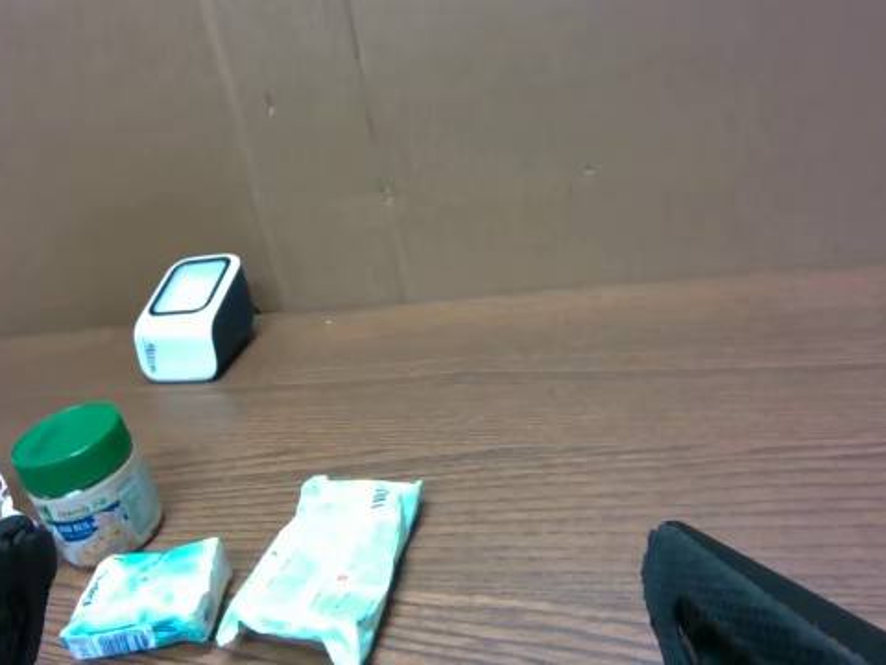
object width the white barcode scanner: 112 millimeters.
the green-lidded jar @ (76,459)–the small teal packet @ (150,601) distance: 95 millimeters.
